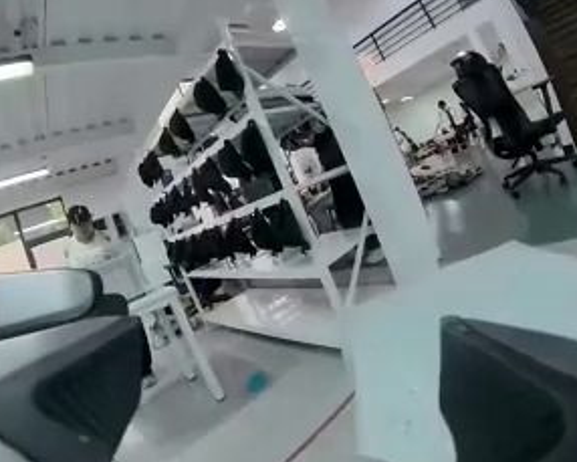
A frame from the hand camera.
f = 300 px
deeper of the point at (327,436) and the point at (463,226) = The point at (463,226)
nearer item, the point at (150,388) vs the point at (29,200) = The point at (150,388)
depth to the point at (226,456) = 4.3 ft
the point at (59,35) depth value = 6.0 ft
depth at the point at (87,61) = 7.0 ft
